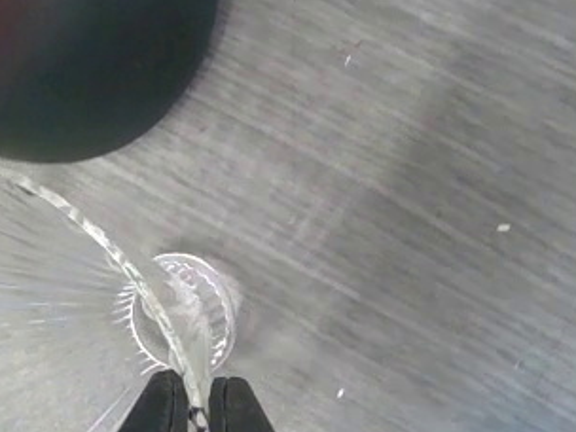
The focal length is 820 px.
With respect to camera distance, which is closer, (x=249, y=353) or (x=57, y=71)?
(x=57, y=71)

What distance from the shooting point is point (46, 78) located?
159mm

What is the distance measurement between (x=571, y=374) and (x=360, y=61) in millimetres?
89

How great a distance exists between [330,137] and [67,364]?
3.30 inches

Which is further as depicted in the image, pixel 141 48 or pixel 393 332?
pixel 393 332

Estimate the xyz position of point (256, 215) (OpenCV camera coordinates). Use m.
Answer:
(-0.008, 0.000, 0.211)

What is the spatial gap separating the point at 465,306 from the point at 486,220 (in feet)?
0.069

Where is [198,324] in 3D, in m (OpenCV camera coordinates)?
(-0.024, 0.028, 0.210)

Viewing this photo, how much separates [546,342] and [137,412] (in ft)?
0.381

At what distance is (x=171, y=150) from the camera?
214 mm

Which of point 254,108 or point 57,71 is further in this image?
point 254,108

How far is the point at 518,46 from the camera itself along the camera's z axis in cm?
19.2

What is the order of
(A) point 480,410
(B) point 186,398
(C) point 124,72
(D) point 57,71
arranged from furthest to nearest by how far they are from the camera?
(A) point 480,410 → (C) point 124,72 → (D) point 57,71 → (B) point 186,398

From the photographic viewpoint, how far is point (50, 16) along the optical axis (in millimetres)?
150

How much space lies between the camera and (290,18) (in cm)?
20.3

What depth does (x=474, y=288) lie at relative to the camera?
200 millimetres

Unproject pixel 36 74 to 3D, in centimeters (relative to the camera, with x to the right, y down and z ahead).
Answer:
(-4.8, -2.7, 15.5)

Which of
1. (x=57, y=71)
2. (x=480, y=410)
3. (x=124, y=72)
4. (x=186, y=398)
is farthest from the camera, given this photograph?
(x=480, y=410)

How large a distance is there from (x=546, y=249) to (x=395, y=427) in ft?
0.190

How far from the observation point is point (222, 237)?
0.213 metres

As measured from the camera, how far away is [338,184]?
20.5 cm

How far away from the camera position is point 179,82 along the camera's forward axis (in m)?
0.204

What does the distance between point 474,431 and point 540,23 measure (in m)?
0.097
